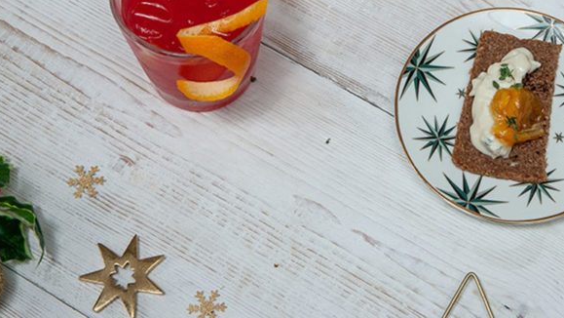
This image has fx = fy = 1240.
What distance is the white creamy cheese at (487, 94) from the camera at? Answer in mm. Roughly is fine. ~840 millimeters
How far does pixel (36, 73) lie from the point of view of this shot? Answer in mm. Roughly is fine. ~867 millimeters
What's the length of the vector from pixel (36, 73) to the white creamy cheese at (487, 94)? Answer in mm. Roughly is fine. ~314 millimeters
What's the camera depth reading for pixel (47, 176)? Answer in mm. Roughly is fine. ~833 millimeters
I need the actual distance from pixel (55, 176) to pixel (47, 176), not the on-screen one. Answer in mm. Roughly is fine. ~5 millimeters
